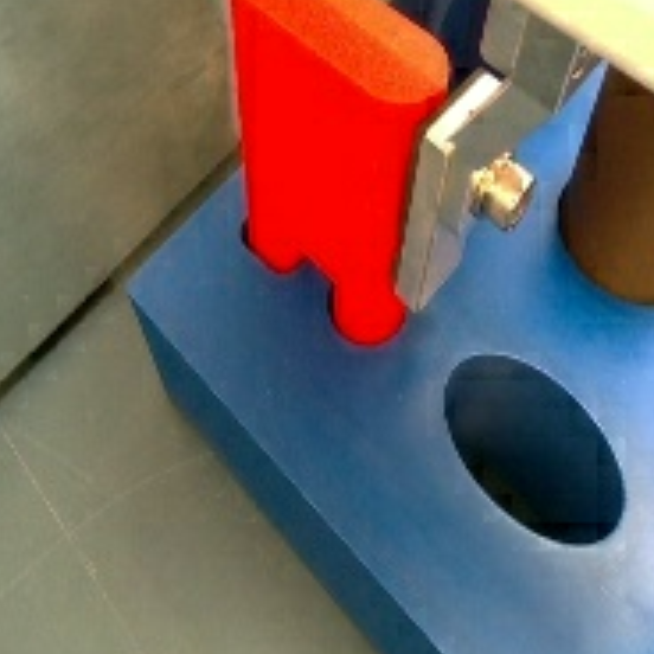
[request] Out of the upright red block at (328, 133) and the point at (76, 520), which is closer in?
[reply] upright red block at (328, 133)
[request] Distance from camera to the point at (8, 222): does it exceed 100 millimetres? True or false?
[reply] True
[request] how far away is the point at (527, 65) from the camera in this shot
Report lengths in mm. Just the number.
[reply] 100
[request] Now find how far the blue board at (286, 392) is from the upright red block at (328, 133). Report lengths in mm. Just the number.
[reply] 58
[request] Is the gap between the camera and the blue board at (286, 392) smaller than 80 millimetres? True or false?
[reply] False
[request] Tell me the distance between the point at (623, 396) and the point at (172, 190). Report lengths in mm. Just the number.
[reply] 176
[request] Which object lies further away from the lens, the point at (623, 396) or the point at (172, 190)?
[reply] point at (172, 190)
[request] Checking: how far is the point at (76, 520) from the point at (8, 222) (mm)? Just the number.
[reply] 86
